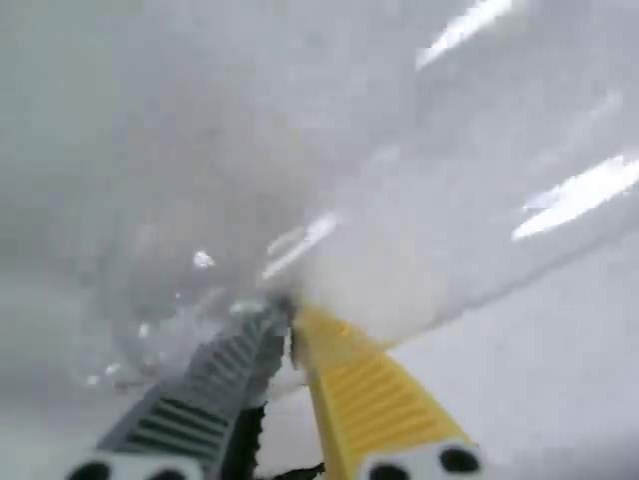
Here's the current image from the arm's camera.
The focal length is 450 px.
estimated depth of the surface at (174, 216): 101 mm.
the surface at (554, 440) camera distance: 189 mm.
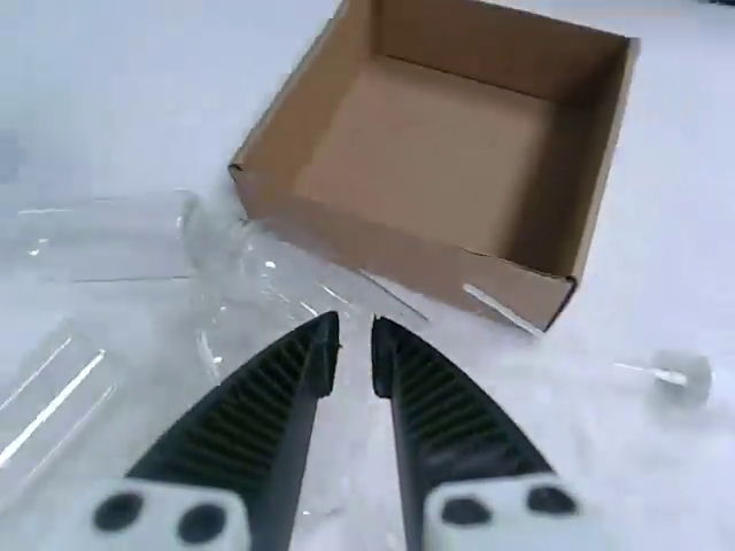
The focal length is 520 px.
estimated depth of the surface at (93, 113): 380 mm.
the box located at (286, 200) camera distance: 281 mm.
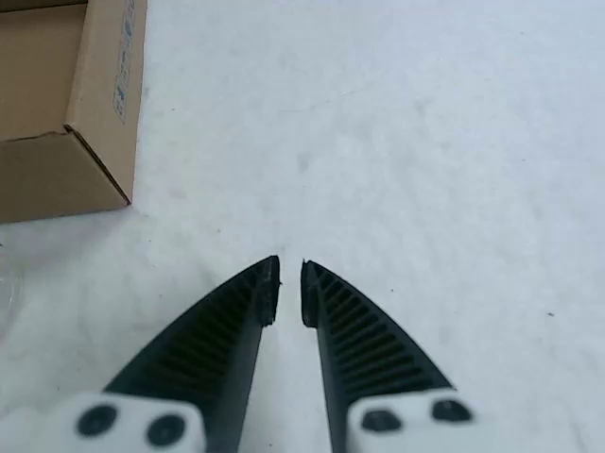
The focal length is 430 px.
estimated depth of the surface at (379, 128): 220 mm.
the surface at (462, 427) camera distance: 74 mm.
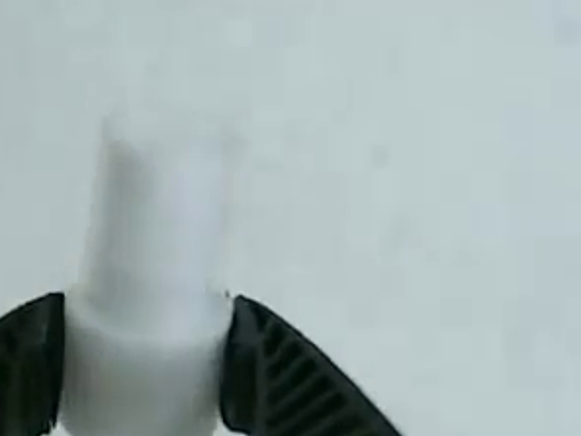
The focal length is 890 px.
estimated depth of the surface at (527, 315): 332 mm.
the surface at (194, 321) camera distance: 127 mm.
